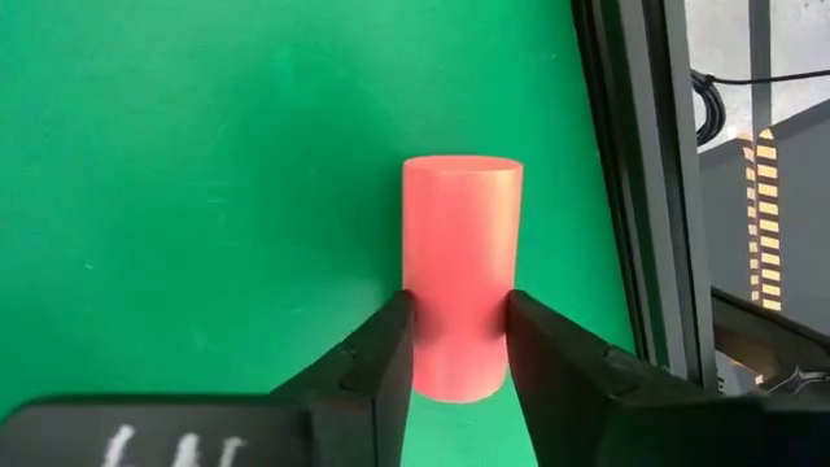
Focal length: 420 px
Prompt: What gripper opening do I need for the salmon-orange cylinder seen at column 462, row 188?
Response: Approximately 25 mm

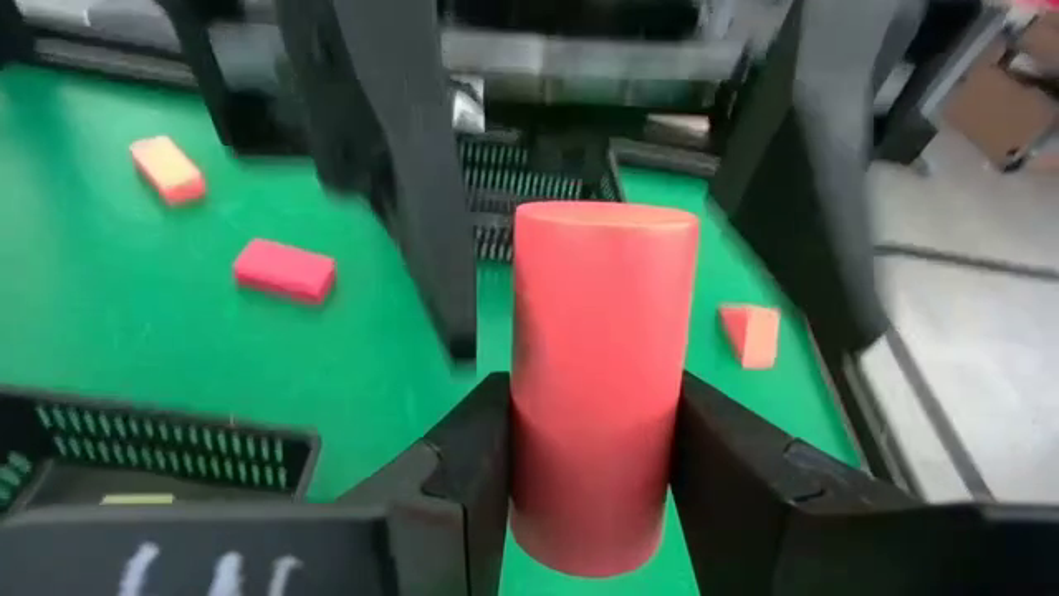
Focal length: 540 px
Prompt: What gripper opening do I need for the pink-red bar block seen at column 167, row 168?
Response: Approximately 35 mm

